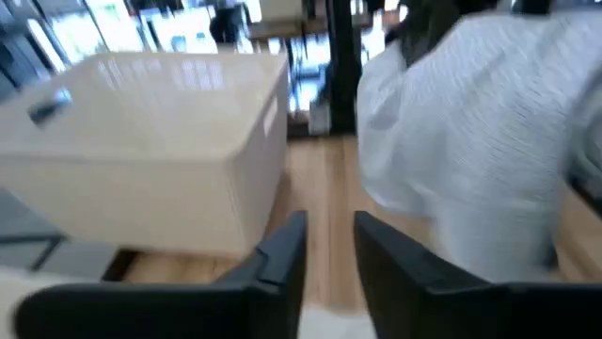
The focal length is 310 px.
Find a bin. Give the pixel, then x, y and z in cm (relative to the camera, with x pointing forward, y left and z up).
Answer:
(142, 152), at (32.4, 17.3, 2.2)

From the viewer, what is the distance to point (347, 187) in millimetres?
570

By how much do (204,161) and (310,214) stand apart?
25.4cm

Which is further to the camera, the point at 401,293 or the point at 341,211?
the point at 341,211

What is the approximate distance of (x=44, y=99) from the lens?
17.95 inches

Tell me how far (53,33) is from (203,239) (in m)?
4.49

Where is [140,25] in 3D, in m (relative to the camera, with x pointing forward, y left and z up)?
(3.624, 1.963, 1.761)

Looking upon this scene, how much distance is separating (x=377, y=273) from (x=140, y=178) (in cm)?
33.6

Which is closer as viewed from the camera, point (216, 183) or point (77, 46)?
point (216, 183)

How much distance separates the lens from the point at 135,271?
18.67 inches

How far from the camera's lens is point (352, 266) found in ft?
1.41

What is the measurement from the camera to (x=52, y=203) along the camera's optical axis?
398mm

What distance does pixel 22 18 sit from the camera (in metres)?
3.28

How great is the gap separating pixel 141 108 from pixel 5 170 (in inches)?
11.55

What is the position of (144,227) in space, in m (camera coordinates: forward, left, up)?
(0.417, 0.220, -0.075)

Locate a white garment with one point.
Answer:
[470,141]

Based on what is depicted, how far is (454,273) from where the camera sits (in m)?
0.06

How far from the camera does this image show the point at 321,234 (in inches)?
19.16

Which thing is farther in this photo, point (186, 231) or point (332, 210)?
point (332, 210)
